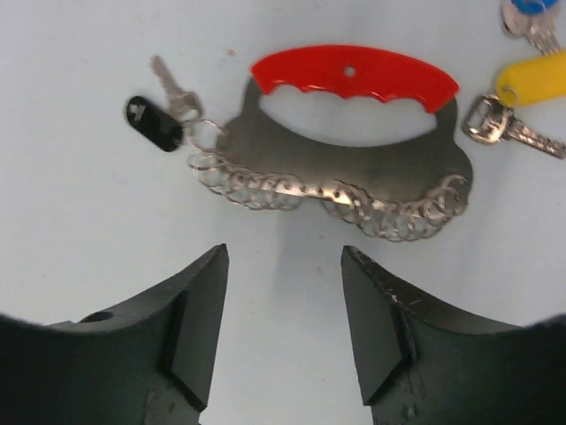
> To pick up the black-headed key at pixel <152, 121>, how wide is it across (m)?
approx. 0.021 m
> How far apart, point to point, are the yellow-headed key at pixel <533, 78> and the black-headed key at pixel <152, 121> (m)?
approx. 0.219 m
